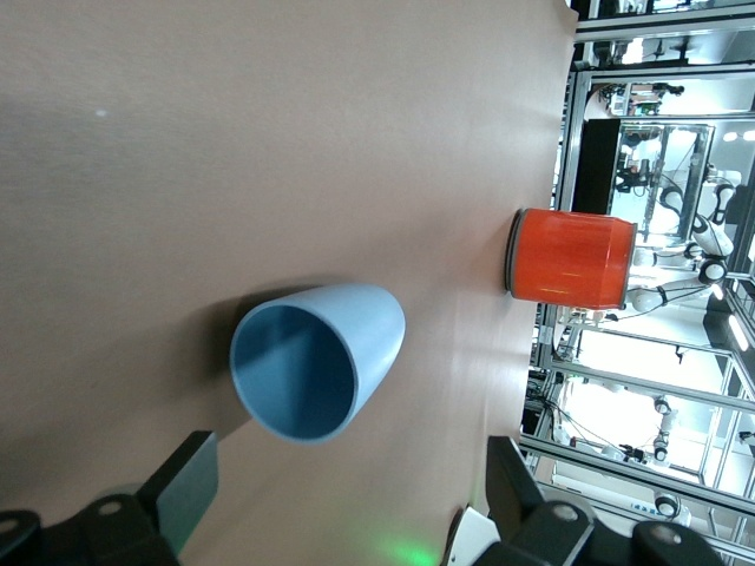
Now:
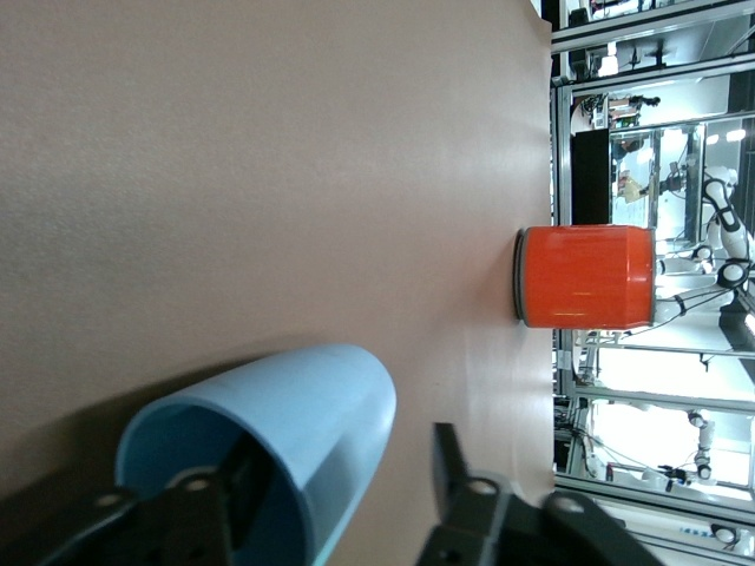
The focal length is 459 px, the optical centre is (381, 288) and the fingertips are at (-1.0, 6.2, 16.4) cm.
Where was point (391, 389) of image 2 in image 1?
[403, 323]
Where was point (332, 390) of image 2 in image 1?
[370, 311]
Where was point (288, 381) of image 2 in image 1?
[345, 303]
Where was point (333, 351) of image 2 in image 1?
[369, 288]
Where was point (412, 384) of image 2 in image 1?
[411, 330]
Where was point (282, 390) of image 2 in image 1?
[342, 307]
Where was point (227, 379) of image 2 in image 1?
[309, 294]
